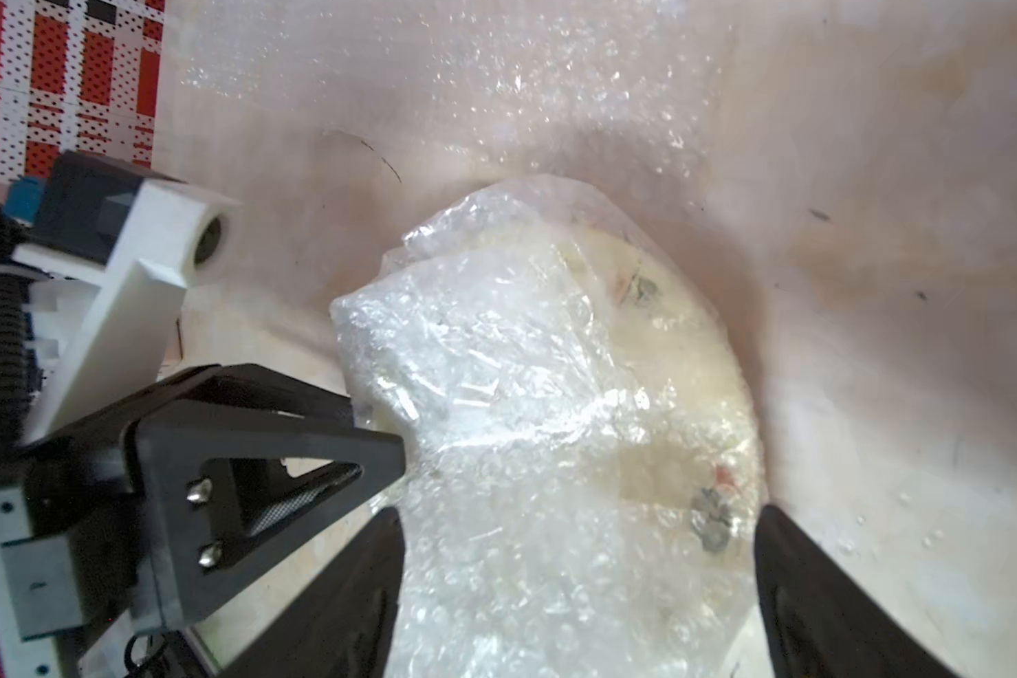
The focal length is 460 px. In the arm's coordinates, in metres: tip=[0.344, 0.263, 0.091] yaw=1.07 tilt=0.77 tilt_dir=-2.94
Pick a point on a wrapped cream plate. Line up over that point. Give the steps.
Wrapped cream plate: pixel (667, 386)
Where the gripper would land: (675, 465)
Offset right in the picture ≈ 0.000 m
Offset up in the picture ≈ 0.024 m
Picture right, in the arm's axes = (cos(yaw), sin(yaw)) = (cos(1.07), sin(1.07)) = (0.480, 0.877)
Picture up, in the arm's axes = (-sin(yaw), cos(yaw)) = (-0.877, 0.480)
Move = offset right × picture right + offset up × picture up = 0.000 × (0.480, 0.877) + 0.024 × (-0.877, 0.480) = (-0.021, 0.012) m
Goal = tip + move = (0.344, 0.263) + (-0.021, 0.012) = (0.323, 0.275) m
Length of the move = √((-0.021)² + 0.012²) = 0.024 m
Lined up before moving (within 0.02 m)? 0.024 ≥ 0.02, so no
